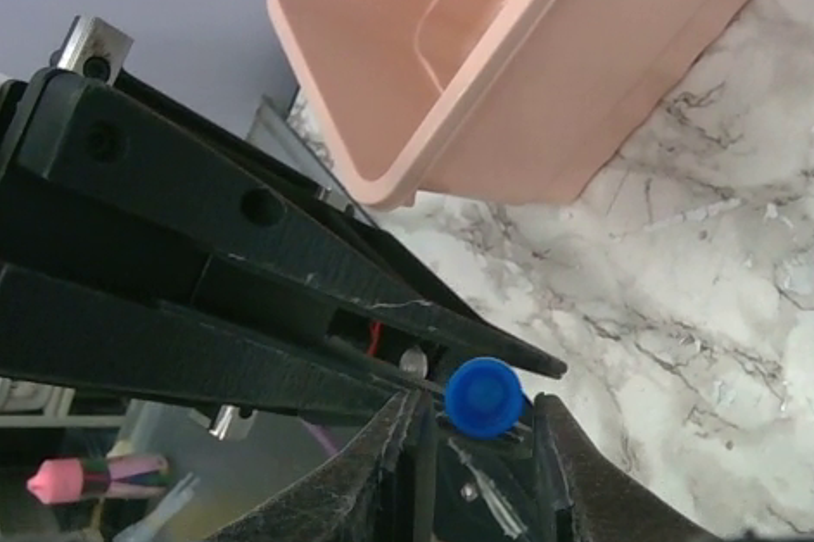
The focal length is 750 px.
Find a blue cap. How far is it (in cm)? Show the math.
Position in the image: (481, 392)
Opposite edges: (466, 363), (501, 434)
Size in pixels = sqrt((501 - 466)^2 + (434 - 363)^2) = 79 px
Physical size ≈ 1.3 cm
Distance = focal length * physical size / size in pixels = 750 * 1.3 / 79 = 12.3 cm
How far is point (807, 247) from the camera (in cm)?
35.7
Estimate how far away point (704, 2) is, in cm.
36.5
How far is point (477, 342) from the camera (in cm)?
17.7
